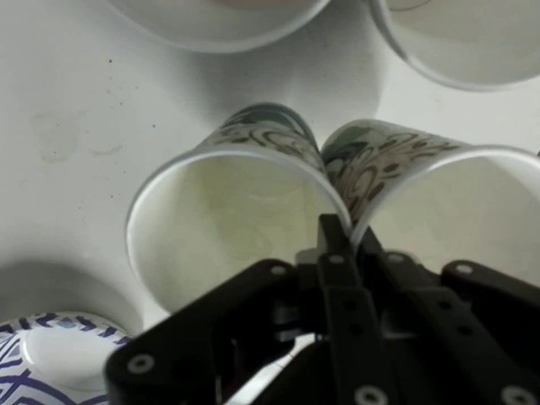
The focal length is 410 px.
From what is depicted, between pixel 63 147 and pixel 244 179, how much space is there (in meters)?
0.131

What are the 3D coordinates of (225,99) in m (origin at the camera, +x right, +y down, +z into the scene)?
(-0.029, -0.068, 0.270)

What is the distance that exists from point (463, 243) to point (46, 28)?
261mm

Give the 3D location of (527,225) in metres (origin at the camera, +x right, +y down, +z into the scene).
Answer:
(0.106, 0.010, 0.172)

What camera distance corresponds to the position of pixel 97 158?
11.31 inches

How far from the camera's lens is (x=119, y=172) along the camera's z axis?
0.962 ft

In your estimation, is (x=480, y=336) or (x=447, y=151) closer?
(x=480, y=336)

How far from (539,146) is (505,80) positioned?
0.606 ft

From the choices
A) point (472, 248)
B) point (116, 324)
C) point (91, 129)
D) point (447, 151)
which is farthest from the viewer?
point (116, 324)

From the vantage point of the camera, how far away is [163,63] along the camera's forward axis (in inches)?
10.11

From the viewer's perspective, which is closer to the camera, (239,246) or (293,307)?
(293,307)

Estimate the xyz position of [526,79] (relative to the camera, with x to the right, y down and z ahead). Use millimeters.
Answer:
(87, -42, 142)

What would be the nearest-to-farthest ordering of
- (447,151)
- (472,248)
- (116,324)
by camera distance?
(447,151), (472,248), (116,324)

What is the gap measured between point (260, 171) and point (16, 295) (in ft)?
0.807

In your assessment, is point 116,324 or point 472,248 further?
point 116,324

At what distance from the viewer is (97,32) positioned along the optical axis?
0.247 meters

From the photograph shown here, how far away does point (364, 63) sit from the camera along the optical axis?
0.855ft

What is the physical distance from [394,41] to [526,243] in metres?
0.103

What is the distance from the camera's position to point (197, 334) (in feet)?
0.305

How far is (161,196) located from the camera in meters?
0.179

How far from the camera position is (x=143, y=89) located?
26.5 cm

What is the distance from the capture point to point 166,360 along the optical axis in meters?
0.085

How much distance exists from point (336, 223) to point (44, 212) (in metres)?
0.245
